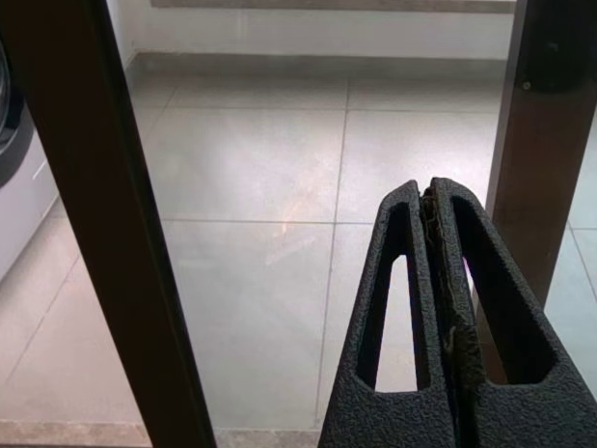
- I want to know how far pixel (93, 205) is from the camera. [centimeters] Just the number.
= 67.1
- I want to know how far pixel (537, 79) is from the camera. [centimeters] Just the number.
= 55.8
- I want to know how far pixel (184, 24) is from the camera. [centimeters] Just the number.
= 55.6
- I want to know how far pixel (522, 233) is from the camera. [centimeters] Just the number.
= 67.9
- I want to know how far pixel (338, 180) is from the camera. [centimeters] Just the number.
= 64.4
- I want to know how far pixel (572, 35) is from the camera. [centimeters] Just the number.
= 52.4
